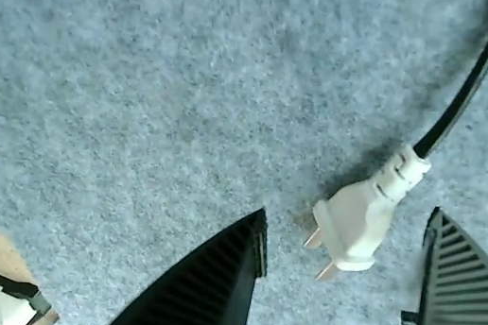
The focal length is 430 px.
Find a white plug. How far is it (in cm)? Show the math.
Pixel: (355, 218)
Edge pixels: (333, 195), (389, 227)
Size in the image = √((389 - 333)² + (227 - 195)²) = 64 px
Actual size ≈ 2.0 cm
Depth = focal length × actual size / size in the image = 430 × 2.0 / 64 = 13.4 cm
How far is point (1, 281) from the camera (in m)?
0.21
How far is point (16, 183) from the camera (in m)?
0.17
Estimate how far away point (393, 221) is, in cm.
13.7
